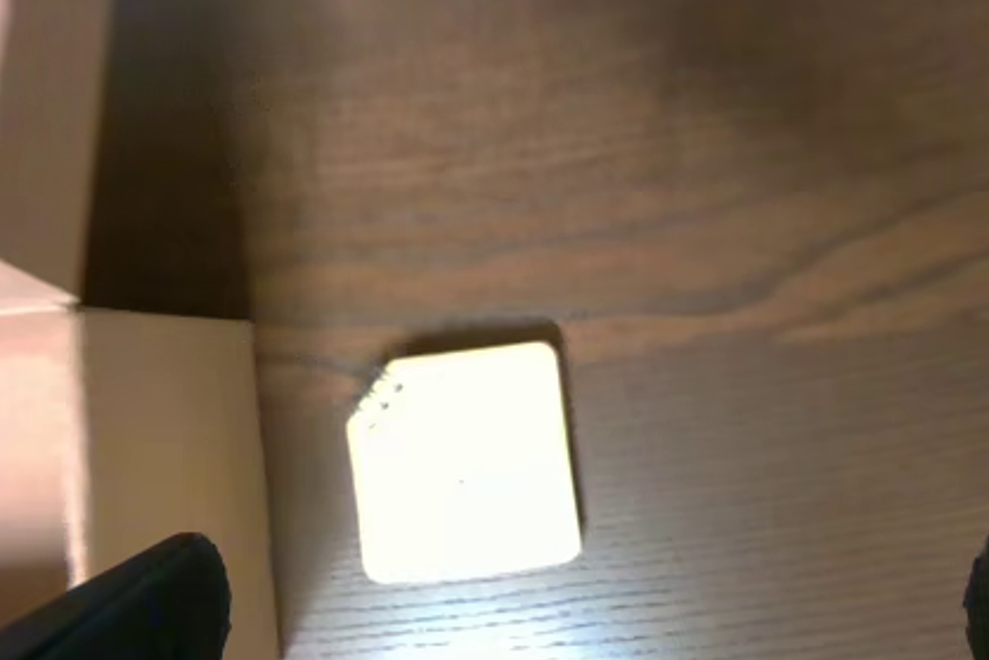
gap fingertips the box @ x=110, y=417	17.5 centimetres.
